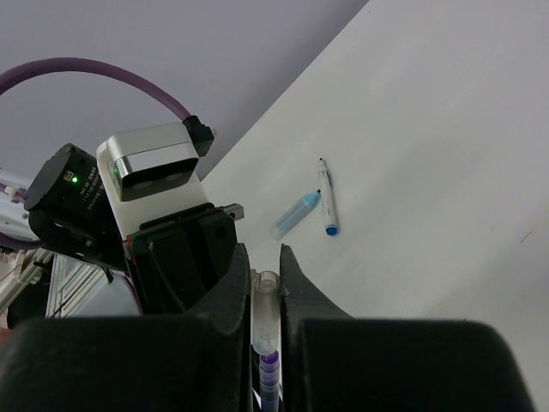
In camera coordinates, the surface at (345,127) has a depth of 540 millimeters.
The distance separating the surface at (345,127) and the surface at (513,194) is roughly 266 millimeters.
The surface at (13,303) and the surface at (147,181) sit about 1398 millimeters from each other.
